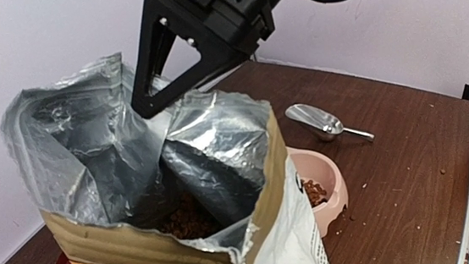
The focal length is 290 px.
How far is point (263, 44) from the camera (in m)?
0.956
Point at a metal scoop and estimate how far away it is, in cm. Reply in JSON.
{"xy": [322, 122], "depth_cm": 53.6}
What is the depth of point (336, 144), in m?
0.545
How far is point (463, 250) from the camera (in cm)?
31.1
